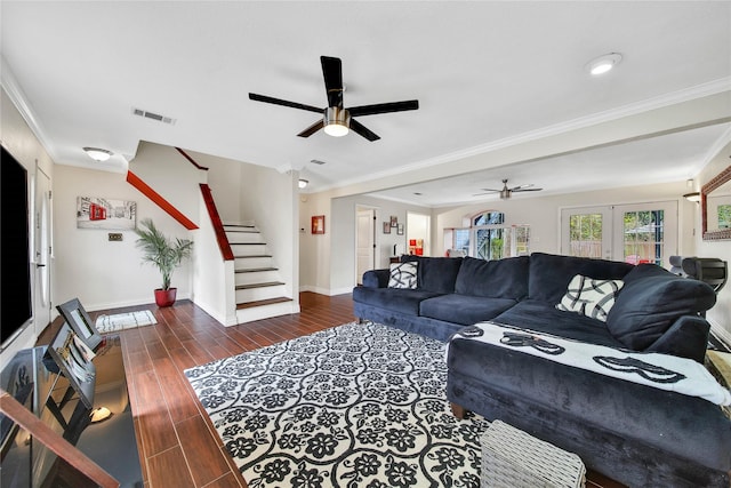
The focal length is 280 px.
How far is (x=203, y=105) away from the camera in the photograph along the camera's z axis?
2414mm

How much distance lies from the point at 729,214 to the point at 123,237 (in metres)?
8.22

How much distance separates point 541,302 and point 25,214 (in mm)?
4604

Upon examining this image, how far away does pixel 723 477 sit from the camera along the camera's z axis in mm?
1042

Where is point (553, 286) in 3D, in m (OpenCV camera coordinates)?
(1.94, 0.44, 2.86)

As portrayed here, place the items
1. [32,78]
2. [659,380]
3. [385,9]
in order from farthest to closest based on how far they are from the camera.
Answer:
1. [32,78]
2. [385,9]
3. [659,380]

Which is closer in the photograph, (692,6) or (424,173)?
(692,6)

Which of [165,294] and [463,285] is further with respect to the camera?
[165,294]

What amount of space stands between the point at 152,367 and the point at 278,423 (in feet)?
5.10

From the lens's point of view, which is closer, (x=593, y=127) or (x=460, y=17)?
(x=460, y=17)

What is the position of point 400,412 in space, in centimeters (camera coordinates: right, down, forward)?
(23, 111, 183)

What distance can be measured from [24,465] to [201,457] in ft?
2.91

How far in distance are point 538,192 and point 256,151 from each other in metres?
6.10

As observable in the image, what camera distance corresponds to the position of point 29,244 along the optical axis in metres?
2.32

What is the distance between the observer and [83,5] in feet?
4.58

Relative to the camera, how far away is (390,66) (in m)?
1.86

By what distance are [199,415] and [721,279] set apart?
4.78m

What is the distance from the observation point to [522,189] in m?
5.60

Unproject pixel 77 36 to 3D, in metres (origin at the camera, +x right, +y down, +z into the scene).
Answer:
(-1.66, -1.20, 1.60)

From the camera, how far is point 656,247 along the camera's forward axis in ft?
17.0

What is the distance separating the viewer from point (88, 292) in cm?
430

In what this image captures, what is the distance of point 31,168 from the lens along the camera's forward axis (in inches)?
106

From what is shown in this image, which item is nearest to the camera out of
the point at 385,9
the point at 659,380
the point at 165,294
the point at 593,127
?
the point at 659,380
